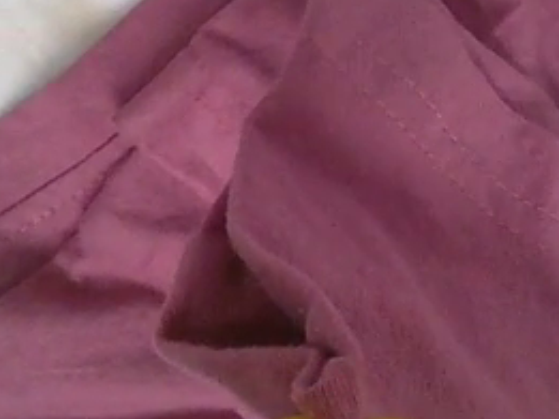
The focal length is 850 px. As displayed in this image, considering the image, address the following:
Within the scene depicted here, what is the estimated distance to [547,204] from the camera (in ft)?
0.64

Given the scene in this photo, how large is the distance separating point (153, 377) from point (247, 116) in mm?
61

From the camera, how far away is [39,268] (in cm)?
18.4

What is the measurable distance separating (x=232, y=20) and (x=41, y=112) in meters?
0.04

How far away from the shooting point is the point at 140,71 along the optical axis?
0.18 meters

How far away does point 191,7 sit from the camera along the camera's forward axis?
0.571 feet

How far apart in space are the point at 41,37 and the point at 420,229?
0.09 meters

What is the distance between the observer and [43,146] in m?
0.18

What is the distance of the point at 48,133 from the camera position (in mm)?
178

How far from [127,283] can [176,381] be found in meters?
0.02

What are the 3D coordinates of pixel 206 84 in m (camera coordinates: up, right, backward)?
(0.026, -0.015, -0.173)

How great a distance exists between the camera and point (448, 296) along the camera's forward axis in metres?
0.19

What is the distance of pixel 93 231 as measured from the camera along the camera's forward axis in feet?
0.60

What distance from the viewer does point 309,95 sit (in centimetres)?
17.0

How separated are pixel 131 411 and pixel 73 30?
0.08 metres

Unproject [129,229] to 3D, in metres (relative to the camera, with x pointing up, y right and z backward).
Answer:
(-0.004, -0.031, -0.182)

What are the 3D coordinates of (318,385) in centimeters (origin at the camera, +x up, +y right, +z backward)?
(-1.9, 0.4, -9.2)
